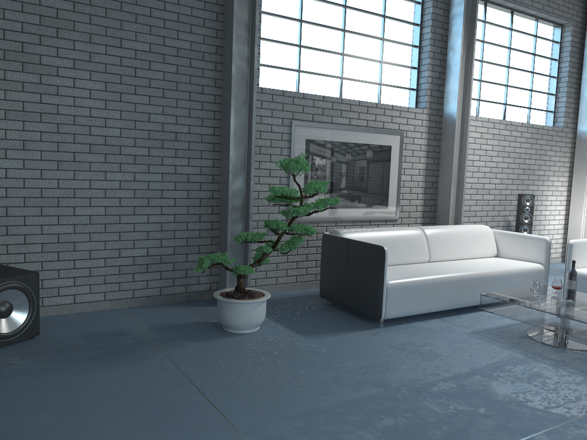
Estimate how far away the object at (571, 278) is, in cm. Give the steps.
Opposite edges: (574, 260), (570, 300)
True span ≈ 31.7 cm
Apparent span = √((574 - 570)² + (300 - 260)²) = 40 px
Focal length ≈ 510 px
Depth = focal length × true span / apparent span = 510 × 31.7 / 40 = 404.2 cm
